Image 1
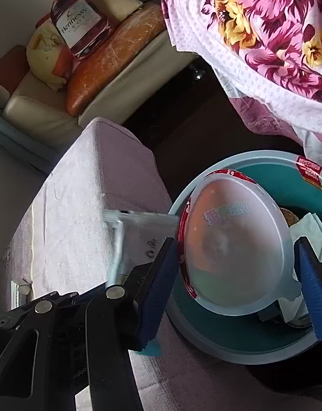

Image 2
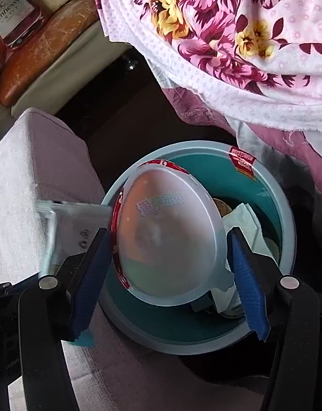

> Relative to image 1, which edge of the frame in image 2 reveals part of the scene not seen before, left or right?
right
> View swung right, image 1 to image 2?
yes
